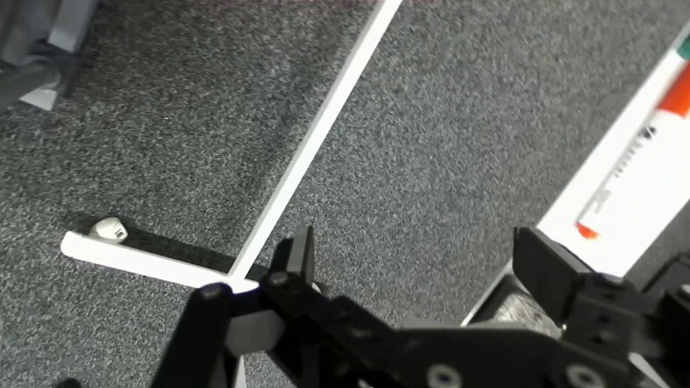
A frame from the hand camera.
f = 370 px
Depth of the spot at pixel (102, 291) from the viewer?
1010 mm
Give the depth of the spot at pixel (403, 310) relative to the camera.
1442 mm
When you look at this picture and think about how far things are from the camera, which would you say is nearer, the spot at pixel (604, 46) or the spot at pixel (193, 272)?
the spot at pixel (193, 272)
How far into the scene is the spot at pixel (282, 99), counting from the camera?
947 mm
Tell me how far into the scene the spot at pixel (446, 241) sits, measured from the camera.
1358 mm
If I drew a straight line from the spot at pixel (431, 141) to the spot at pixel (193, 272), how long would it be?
789 mm
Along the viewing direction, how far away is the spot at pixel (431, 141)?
1152 mm
